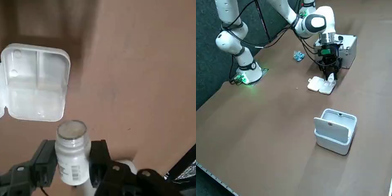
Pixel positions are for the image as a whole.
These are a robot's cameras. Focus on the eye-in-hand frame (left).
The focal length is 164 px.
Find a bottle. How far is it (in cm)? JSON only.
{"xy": [71, 142], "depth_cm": 11.3}
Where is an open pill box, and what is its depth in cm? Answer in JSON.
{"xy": [35, 88], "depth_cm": 20.5}
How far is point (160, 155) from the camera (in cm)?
44.5
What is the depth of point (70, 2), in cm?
16.7
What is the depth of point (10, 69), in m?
0.187
